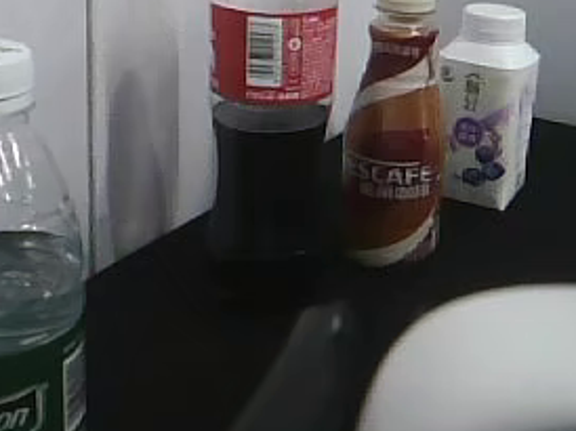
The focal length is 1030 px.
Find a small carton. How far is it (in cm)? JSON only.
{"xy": [486, 108], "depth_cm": 66.0}
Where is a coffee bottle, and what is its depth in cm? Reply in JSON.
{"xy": [396, 133], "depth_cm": 56.2}
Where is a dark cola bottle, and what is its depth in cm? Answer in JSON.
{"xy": [274, 59], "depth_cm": 48.6}
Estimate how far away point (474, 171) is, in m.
0.672
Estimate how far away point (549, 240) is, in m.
0.629
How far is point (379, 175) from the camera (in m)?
0.565
